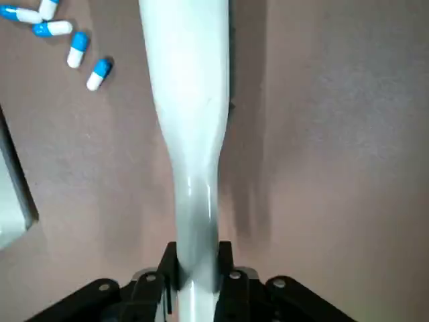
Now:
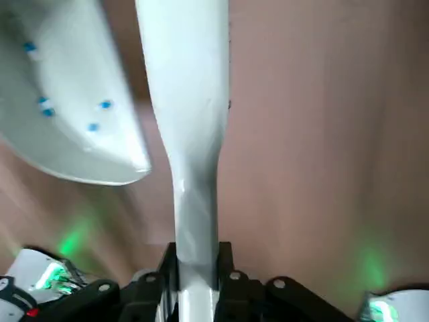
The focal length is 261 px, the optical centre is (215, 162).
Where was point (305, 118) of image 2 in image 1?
[360, 166]
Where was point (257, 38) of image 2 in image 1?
[292, 10]
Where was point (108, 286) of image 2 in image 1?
on the gripper
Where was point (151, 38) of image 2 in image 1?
moved
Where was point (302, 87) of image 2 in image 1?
[361, 109]
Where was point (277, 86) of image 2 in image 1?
[319, 107]
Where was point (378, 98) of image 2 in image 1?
out of view
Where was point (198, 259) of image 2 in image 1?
moved
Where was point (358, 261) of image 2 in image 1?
out of view
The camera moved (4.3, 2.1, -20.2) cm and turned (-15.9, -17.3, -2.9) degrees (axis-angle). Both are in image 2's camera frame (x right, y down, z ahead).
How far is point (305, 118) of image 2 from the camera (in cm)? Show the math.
Same point in image 1: (360, 166)
Lens distortion: small
Corrected for the turn = (360, 166) rotated by (15.9, 17.3, 2.9) degrees = (499, 94)
Disparity in x = 499 - 305 = 194 px
Pixels from centre = 499 - 215 = 284 px
Depth = (focal length × move right - pixels from centre × move ahead) / disparity = (261 × 4.3 - 284 × (-20.2)) / 194 = (1122.3 - (-5736.8)) / 194 = 6859.1 / 194 = 35.4 cm
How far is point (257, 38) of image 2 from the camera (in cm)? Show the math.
Same point in image 1: (292, 10)
Lens distortion: small
Corrected for the turn = (292, 10) rotated by (15.9, 17.3, 2.9) degrees = (443, -147)
Disparity in x = 443 - 257 = 186 px
Pixels from centre = 443 - 215 = 228 px
Depth = (focal length × move right - pixels from centre × move ahead) / disparity = (261 × 4.3 - 228 × (-20.2)) / 186 = (1122.3 - (-4605.6)) / 186 = 5727.9 / 186 = 30.8 cm
